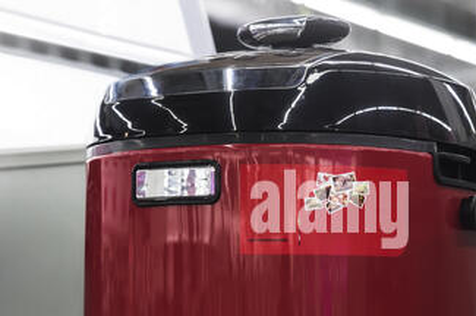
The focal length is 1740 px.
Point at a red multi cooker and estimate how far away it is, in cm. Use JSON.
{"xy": [290, 231], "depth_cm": 119.1}
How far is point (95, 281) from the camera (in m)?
1.258
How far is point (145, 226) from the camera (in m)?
1.218
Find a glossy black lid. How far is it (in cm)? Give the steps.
Position in the image: (292, 94)
Opposite edges: (107, 94), (473, 97)
Size in pixels = sqrt((473 - 107)**2 + (97 - 94)**2) = 366 px
True size ~ 25.9 cm
Distance from the camera = focal length * true size / size in pixels = 1740 * 25.9 / 366 = 123.1 cm
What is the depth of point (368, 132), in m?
1.217
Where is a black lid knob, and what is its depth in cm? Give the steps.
Position in the image: (293, 32)
Opposite edges: (238, 35), (349, 28)
Size in pixels = sqrt((349 - 238)**2 + (35 - 28)**2) = 111 px
True size ~ 8.5 cm
Distance from the camera = focal length * true size / size in pixels = 1740 * 8.5 / 111 = 133.2 cm
